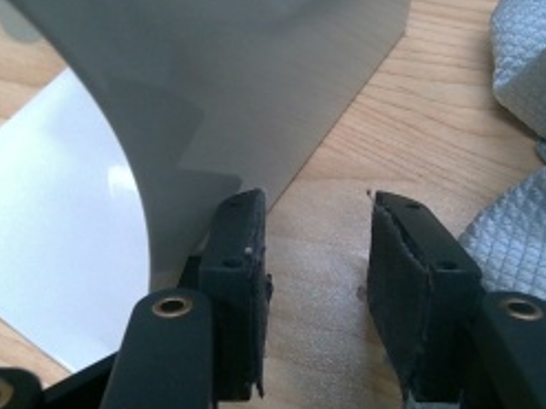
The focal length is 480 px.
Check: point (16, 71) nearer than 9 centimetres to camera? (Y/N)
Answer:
N
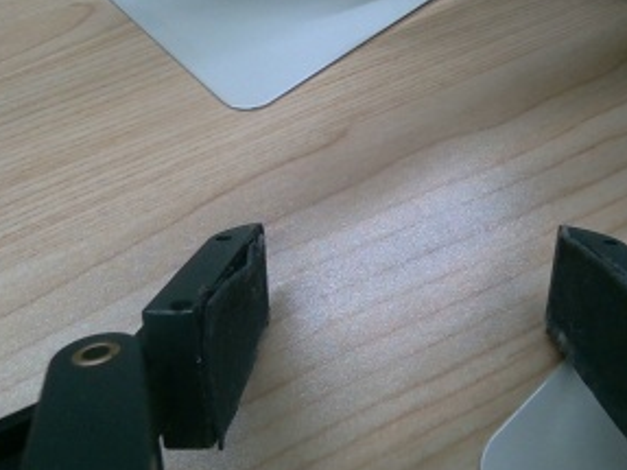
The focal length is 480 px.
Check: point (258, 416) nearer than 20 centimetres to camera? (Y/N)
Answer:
Y
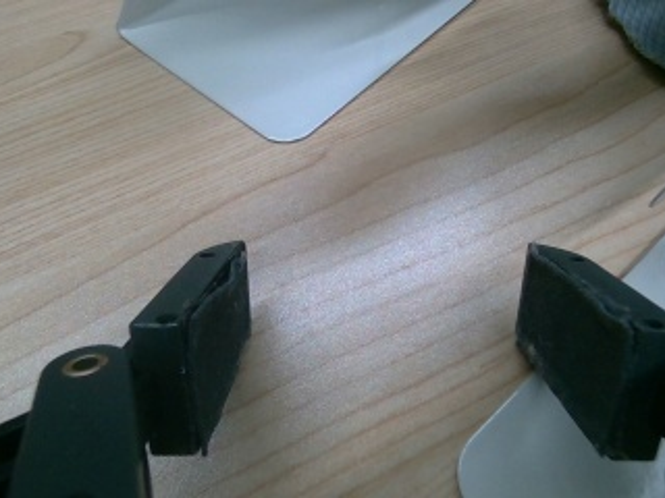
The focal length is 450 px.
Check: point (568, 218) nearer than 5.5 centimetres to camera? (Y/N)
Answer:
N
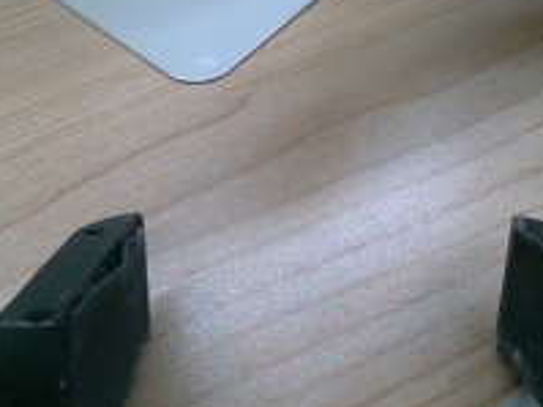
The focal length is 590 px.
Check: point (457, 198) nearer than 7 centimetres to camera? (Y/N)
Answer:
N
